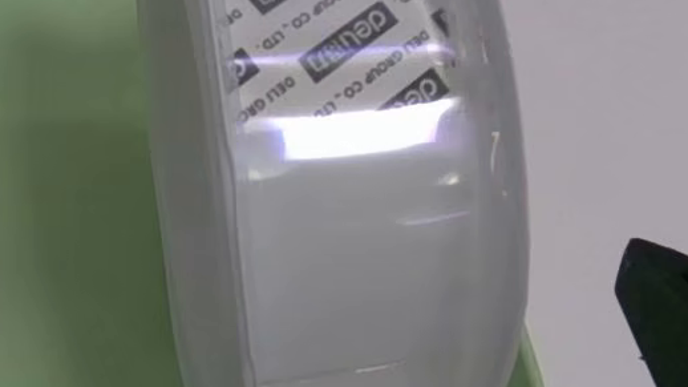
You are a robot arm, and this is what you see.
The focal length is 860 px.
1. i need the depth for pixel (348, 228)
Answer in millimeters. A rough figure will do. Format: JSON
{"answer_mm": 105}
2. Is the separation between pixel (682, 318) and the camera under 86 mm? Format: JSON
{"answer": false}
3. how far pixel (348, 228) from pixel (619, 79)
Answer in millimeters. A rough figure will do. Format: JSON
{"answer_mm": 166}
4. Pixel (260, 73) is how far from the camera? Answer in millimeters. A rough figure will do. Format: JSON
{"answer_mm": 101}
